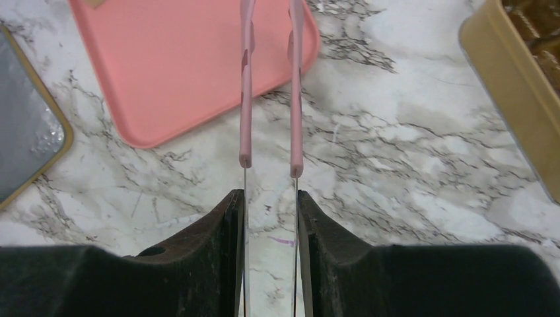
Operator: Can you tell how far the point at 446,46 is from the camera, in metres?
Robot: Approximately 0.248 m
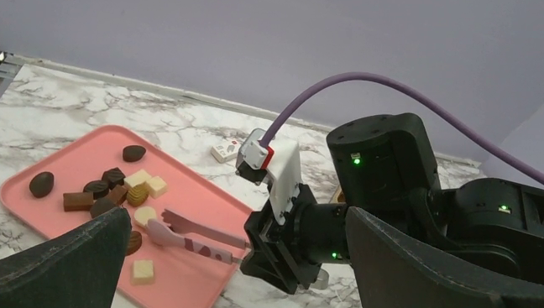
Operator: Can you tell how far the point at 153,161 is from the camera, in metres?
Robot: Approximately 0.575 m
